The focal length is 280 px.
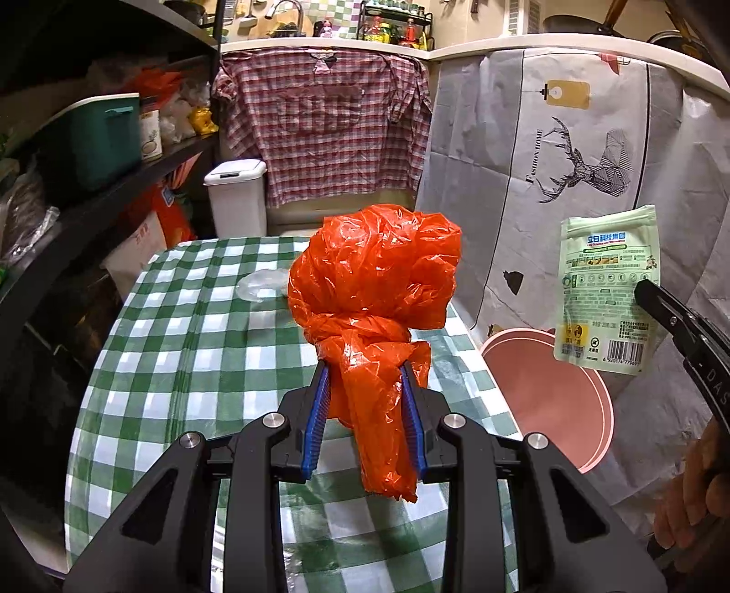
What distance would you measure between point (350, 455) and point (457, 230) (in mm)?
193

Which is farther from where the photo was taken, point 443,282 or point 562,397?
point 562,397

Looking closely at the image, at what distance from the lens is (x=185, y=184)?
78.7cm

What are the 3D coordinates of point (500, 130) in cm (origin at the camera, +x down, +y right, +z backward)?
(-41.0, 33.3, -54.5)

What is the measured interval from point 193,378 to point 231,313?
10.3cm

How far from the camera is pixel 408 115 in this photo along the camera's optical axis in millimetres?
926

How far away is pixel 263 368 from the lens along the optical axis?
0.269 m

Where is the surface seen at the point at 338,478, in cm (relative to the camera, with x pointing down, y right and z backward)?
(14.6, -2.1, -19.1)

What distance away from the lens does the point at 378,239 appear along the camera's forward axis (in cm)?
11.8

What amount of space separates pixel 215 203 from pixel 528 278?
3.052 feet

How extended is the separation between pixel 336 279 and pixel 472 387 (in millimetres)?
221

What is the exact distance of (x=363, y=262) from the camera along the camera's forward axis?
116mm

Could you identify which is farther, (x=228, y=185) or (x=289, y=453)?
(x=228, y=185)

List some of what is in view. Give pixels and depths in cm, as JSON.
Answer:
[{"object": "green-checked table", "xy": [183, 355], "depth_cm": 26.1}, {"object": "knotted orange plastic bag", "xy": [374, 268], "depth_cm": 11.6}, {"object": "pink bin", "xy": [546, 402], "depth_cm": 41.1}, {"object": "pouch", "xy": [607, 291], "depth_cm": 14.5}]

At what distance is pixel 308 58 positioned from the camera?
725 millimetres

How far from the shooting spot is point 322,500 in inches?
6.87

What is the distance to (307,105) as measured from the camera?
0.843 metres

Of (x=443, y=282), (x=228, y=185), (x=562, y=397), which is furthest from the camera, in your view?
(x=228, y=185)
